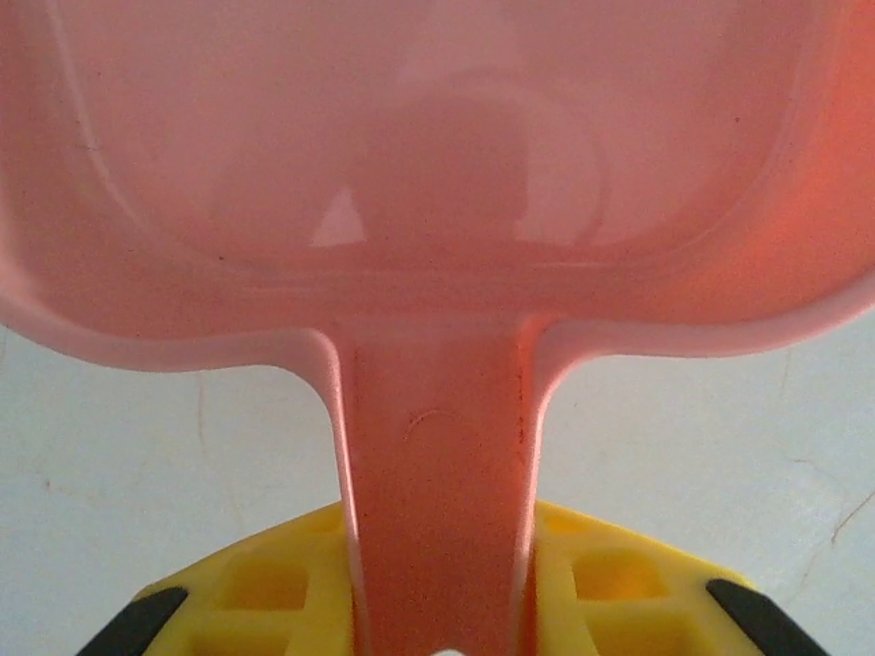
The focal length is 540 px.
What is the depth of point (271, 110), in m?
0.086
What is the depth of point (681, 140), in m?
0.087
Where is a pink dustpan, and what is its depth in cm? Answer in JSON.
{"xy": [412, 204], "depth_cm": 9.0}
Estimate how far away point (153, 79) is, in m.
0.086
